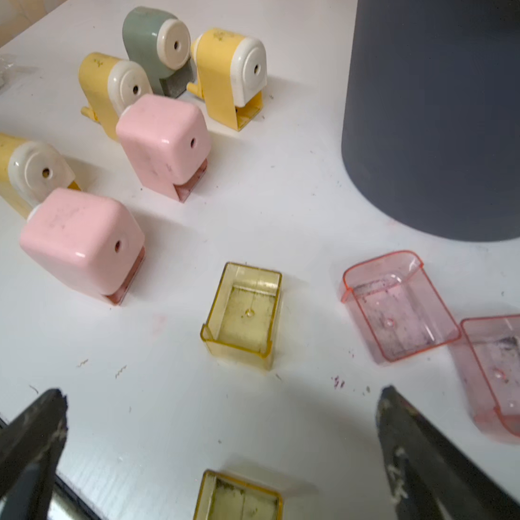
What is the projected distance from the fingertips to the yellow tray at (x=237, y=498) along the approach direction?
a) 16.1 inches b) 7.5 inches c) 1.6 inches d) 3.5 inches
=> c
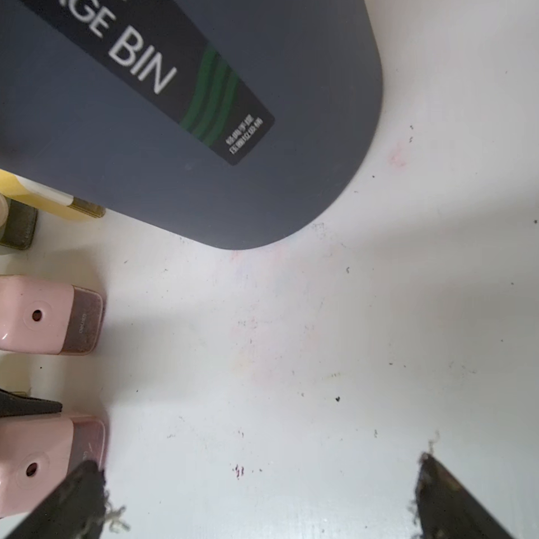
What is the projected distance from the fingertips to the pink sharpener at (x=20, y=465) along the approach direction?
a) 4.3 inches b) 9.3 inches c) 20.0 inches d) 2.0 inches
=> a
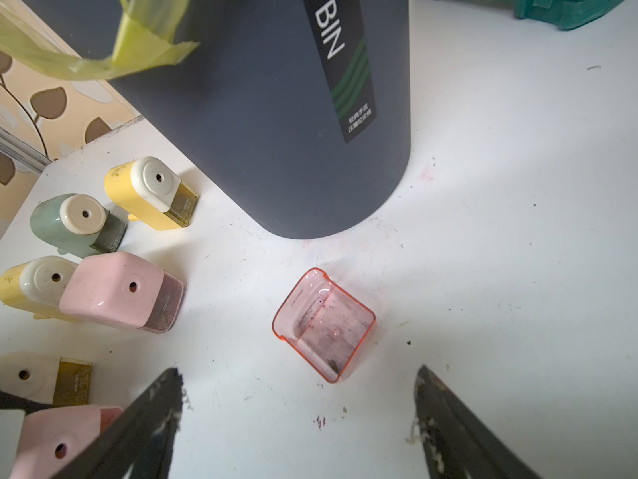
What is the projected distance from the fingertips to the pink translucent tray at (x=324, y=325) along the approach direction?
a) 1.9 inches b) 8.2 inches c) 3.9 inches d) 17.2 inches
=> c
